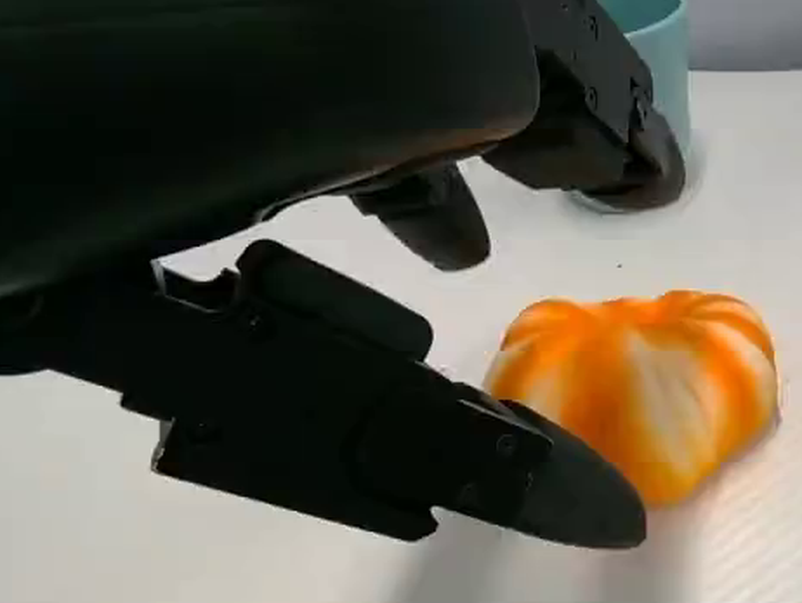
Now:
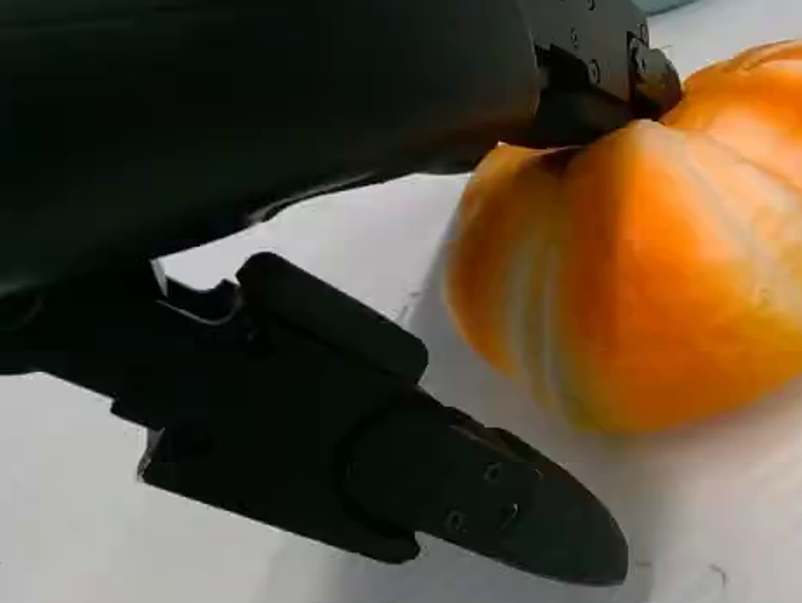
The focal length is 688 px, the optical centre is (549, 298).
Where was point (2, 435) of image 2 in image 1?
[36, 438]
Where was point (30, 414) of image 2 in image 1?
[66, 423]
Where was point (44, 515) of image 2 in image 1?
[100, 498]
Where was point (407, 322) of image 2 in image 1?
hidden
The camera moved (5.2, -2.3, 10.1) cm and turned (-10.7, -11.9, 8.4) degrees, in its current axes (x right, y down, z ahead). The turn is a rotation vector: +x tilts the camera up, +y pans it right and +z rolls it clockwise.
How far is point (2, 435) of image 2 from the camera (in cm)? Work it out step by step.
In image 1: (36, 438)
Lens distortion: too large to triangulate
Estimated depth ≈ 26.0 cm
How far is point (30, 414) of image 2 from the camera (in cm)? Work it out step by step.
In image 1: (66, 423)
Lens distortion: too large to triangulate
Estimated depth ≈ 26.1 cm
